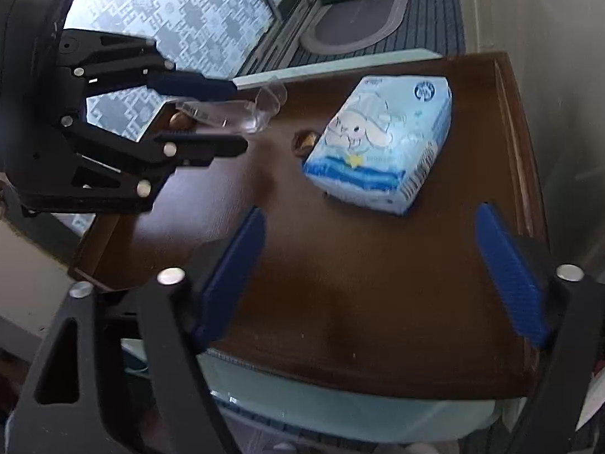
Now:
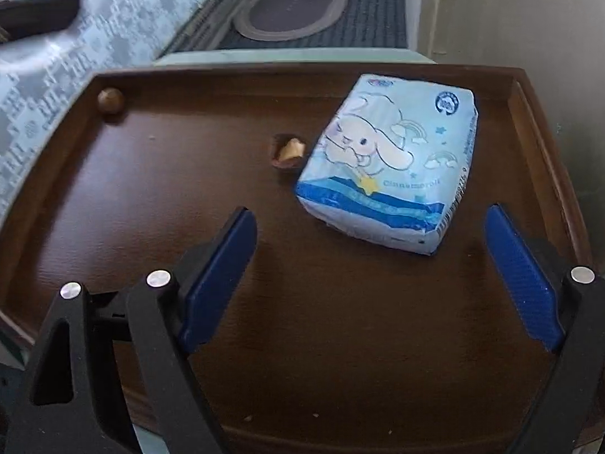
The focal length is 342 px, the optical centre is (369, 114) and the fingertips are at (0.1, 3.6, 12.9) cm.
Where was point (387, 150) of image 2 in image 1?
[374, 133]
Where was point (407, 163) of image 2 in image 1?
[387, 142]
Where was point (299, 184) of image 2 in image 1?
[305, 164]
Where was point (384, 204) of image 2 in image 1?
[363, 174]
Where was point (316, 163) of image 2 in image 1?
[318, 148]
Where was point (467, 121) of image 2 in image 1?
[440, 104]
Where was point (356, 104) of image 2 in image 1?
[352, 101]
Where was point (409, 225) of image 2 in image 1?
[379, 188]
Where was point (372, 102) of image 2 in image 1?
[364, 98]
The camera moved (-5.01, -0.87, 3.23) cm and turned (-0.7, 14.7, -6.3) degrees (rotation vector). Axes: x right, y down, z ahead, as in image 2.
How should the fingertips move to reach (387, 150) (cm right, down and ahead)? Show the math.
In image 1: (374, 133)
Lens distortion: small
Corrected for the turn = (374, 133) rotated by (0.7, -14.7, 6.3) degrees = (283, 125)
Parallax in x = 283 - 387 = -104 px
Pixels from centre = 283 - 369 = -86 px
Depth = (focal length * move right - pixels from centre * move ahead) / parallax = (342 * (-5.01) - (-86) * 3.23) / (-104) = (-1713.42 - (-277.78)) / (-104) = -1435.64 / (-104) = 13.8 cm
Right of the camera = (x - centre x) * depth / focal length = (387 - 369) * 13.8 / 342 = 0.7 cm
Down from the camera = (y - centre y) * depth / focal length = (150 - 114) * 13.8 / 342 = 1.5 cm
From the fingertips = (right, down, depth) - fingertips = (0.7, 1.5, 13.8) - (0.1, 3.6, 12.9) = (0.6, -2.1, 0.9) cm
Would the fingertips close on that exact spot? no
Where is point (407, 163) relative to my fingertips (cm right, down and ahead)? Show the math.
In image 1: (387, 142)
Lens distortion: small
Corrected for the turn = (387, 142) rotated by (0.7, -14.7, 6.3) degrees = (295, 135)
Parallax in x = 295 - 407 = -112 px
Pixels from centre = 295 - 369 = -74 px
Depth = (focal length * move right - pixels from centre * move ahead) / parallax = (342 * (-5.01) - (-74) * 3.23) / (-112) = (-1713.42 - (-239.02)) / (-112) = -1474.4 / (-112) = 13.2 cm
Right of the camera = (x - centre x) * depth / focal length = (407 - 369) * 13.2 / 342 = 1.5 cm
Down from the camera = (y - centre y) * depth / focal length = (163 - 114) * 13.2 / 342 = 1.9 cm
From the fingertips = (right, down, depth) - fingertips = (1.5, 1.9, 13.2) - (0.1, 3.6, 12.9) = (1.4, -1.7, 0.3) cm
Would the fingertips close on that exact spot? maybe
